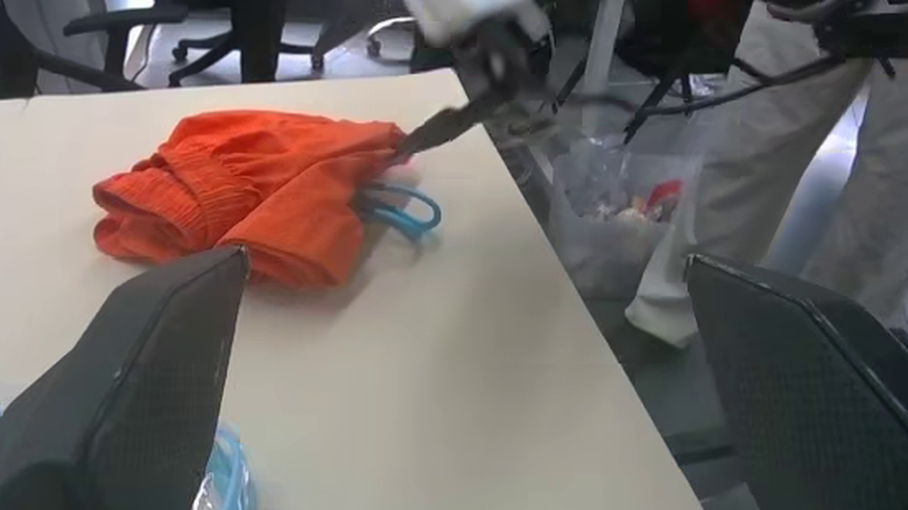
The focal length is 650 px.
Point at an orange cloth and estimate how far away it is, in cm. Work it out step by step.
Position in the image: (268, 181)
Endpoints: (103, 181), (349, 205)
Size in pixels = √((349 - 103)² + (205 - 181)²) = 247 px
Physical size ≈ 15.6 cm
Depth = focal length · physical size / size in pixels = 650 · 15.6 / 247 = 41.1 cm
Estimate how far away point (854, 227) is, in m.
0.950
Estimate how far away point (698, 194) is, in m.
1.009
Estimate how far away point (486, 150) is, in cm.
53.4
